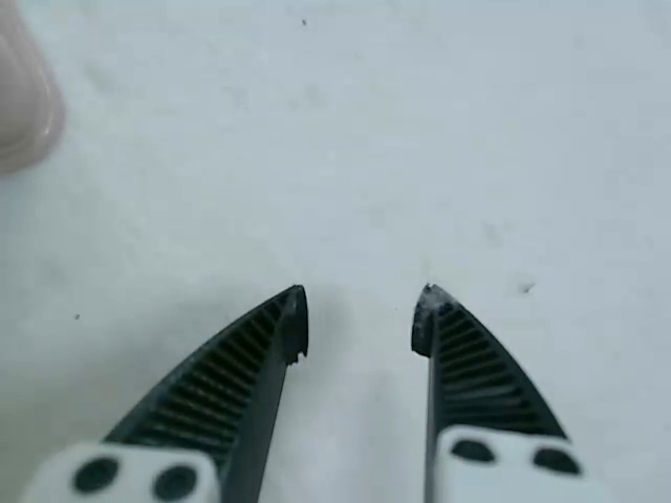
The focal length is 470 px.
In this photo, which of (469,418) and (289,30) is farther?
(289,30)

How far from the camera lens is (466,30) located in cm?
20.1

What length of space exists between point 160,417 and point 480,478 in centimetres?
5.6

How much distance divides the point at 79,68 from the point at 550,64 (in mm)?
188

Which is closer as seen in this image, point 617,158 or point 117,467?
point 117,467

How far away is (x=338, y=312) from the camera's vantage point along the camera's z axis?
0.537ft

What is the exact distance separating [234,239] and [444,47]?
0.388 feet

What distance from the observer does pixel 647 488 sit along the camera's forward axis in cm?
18.5

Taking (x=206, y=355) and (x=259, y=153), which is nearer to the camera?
(x=206, y=355)

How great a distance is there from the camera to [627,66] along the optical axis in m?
0.21

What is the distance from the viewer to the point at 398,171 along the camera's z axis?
17.9cm

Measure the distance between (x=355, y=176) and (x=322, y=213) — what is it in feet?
0.06

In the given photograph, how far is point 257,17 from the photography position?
0.18 metres

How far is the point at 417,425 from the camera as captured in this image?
166 mm

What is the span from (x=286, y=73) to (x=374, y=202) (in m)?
0.06

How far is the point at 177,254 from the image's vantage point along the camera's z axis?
160 mm

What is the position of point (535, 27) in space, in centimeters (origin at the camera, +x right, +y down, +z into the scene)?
(8.3, -9.8, 20.8)

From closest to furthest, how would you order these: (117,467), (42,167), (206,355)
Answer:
(117,467)
(206,355)
(42,167)

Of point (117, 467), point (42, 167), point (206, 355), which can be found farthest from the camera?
point (42, 167)

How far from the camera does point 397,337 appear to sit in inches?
6.60

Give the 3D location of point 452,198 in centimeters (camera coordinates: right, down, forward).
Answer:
(4.1, -2.1, 18.2)

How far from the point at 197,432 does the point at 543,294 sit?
0.475ft

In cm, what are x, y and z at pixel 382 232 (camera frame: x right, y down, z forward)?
(1.3, -0.7, 17.3)
